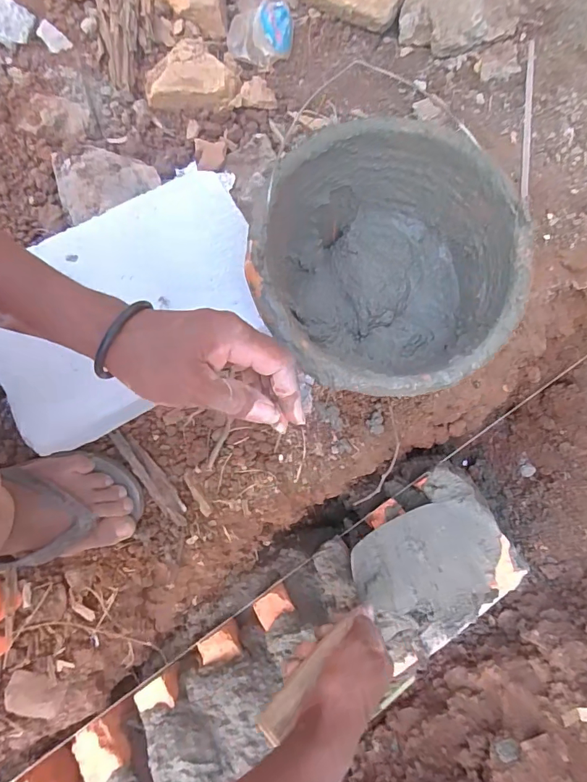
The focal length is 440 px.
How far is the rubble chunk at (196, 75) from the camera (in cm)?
59.4
